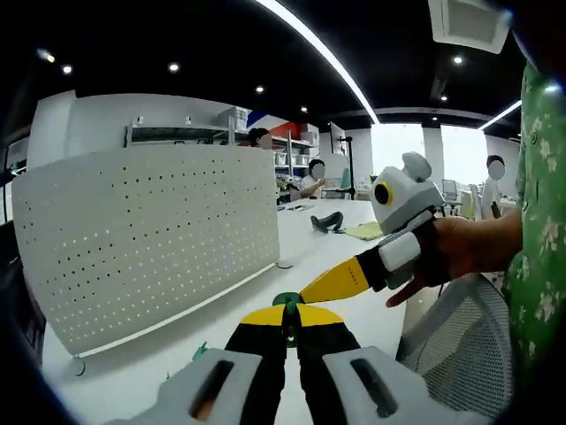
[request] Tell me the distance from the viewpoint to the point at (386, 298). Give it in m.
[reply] Approximately 0.372 metres.
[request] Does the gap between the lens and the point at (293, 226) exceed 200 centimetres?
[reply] Nope
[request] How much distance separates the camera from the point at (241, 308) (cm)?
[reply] Approximately 38.5 centimetres.
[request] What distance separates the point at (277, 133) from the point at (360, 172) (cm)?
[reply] About 282.6 centimetres.
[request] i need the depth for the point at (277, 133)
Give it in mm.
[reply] I'd say 4200 millimetres.
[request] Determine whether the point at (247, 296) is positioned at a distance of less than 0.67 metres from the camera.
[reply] Yep
